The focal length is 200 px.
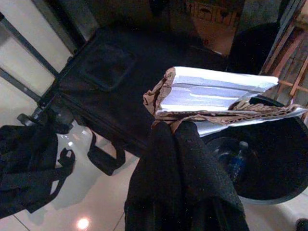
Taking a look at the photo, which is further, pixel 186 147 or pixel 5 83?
pixel 5 83

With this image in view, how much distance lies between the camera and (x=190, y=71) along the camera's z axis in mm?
85

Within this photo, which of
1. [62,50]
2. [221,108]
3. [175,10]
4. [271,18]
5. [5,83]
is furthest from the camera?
[62,50]

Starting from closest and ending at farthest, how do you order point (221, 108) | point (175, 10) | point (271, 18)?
point (221, 108), point (271, 18), point (175, 10)

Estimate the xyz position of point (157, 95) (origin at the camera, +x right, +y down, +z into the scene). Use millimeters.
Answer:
(1, -10, 102)

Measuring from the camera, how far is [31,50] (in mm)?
647

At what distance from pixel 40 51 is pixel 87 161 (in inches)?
17.54

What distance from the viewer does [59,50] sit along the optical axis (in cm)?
79.4

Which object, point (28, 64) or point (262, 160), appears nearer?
point (262, 160)

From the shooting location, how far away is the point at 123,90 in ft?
1.710

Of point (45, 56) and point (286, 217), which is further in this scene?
point (45, 56)

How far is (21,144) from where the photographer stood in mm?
552

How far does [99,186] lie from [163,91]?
66.5cm

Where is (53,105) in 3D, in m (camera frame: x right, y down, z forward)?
(-0.388, -0.031, 0.735)

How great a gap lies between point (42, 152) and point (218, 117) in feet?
2.301

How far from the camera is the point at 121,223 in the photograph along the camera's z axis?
619mm

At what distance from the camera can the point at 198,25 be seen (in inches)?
20.69

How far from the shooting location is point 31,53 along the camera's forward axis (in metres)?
0.653

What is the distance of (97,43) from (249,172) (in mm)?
600

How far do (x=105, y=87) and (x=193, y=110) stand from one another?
46.1 cm

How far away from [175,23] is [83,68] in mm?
296

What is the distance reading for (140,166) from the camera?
0.067 m

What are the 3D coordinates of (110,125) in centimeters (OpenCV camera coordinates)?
(-11.4, 2.8, 49.6)
